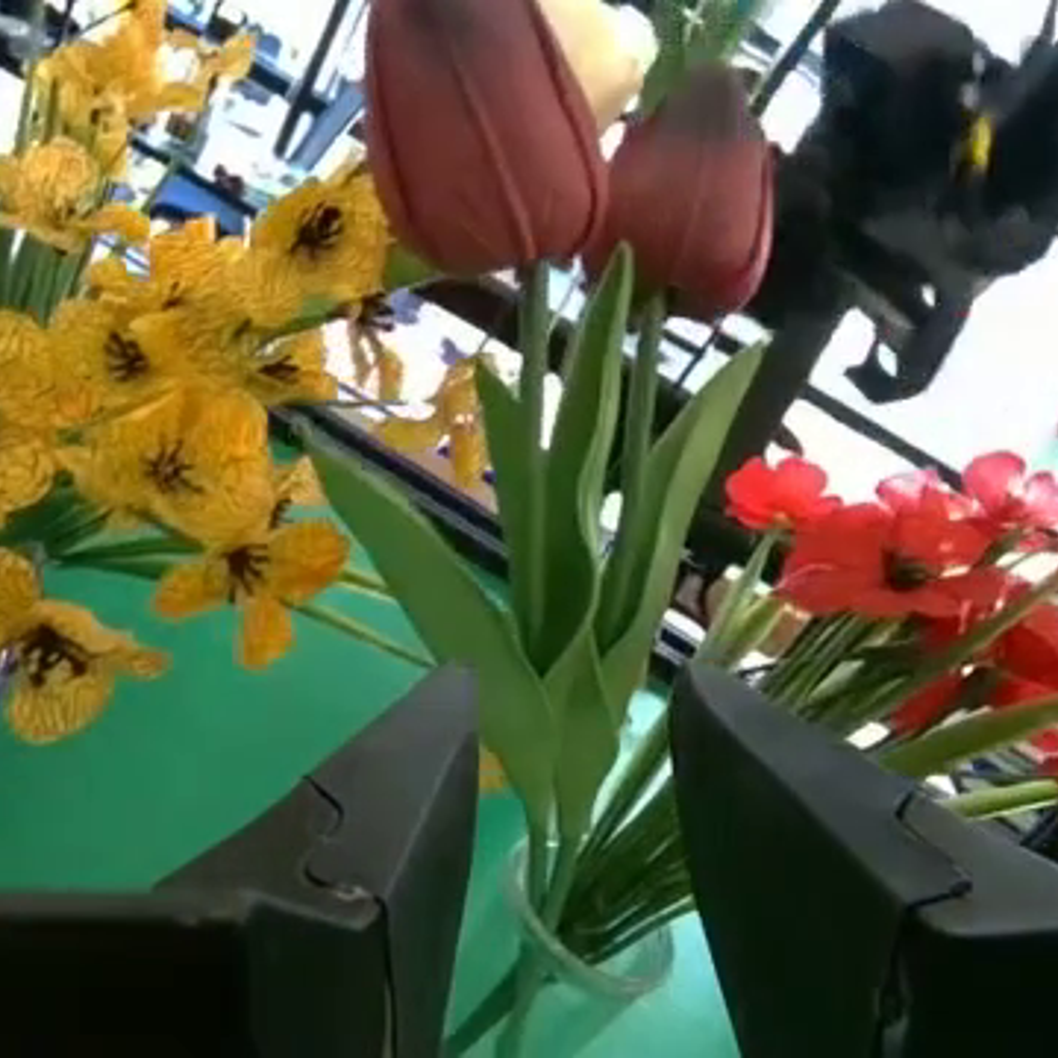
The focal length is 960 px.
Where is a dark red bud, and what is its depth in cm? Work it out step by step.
Position in the image: (477, 130)
Edge pixels: (368, 140), (594, 131)
Apparent size = √((594 - 368)² + (140 - 131)²) = 226 px
Physical size ≈ 3.6 cm
Distance from the camera = focal length × physical size / apparent size = 960 × 3.6 / 226 = 15.3 cm
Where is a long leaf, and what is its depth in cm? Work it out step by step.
Position in the image: (465, 633)
Edge pixels: (419, 631), (481, 592)
Apparent size = √((481 - 419)² + (631 - 592)²) = 73 px
Physical size ≈ 1.3 cm
Distance from the camera = focal length × physical size / apparent size = 960 × 1.3 / 73 = 17.1 cm
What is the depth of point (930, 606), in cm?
18.9
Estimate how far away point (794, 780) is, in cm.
7.4
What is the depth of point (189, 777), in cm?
41.1
